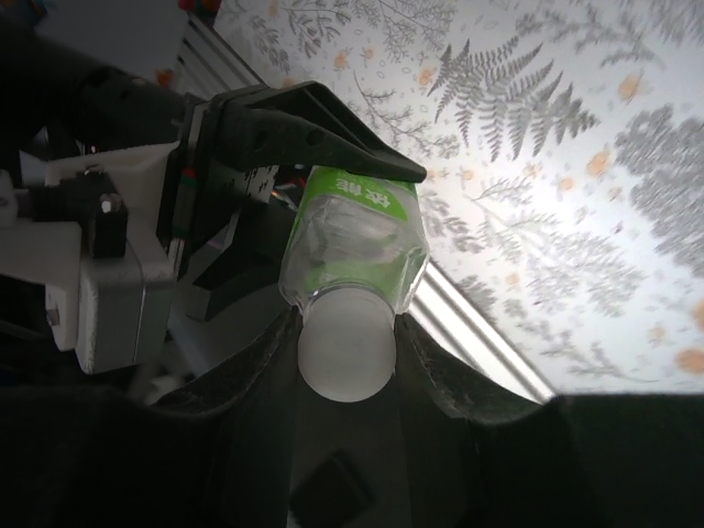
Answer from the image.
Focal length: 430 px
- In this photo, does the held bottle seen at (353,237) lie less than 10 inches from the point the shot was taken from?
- yes
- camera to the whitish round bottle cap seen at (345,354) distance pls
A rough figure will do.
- 5 inches
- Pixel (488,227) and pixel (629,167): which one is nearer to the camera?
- pixel (629,167)
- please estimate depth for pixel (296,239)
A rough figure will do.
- 7 inches
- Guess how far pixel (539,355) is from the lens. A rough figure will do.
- 16 inches
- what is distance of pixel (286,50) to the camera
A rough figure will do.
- 21 inches
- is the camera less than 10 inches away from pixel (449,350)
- no
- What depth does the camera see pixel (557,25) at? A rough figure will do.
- 14 inches
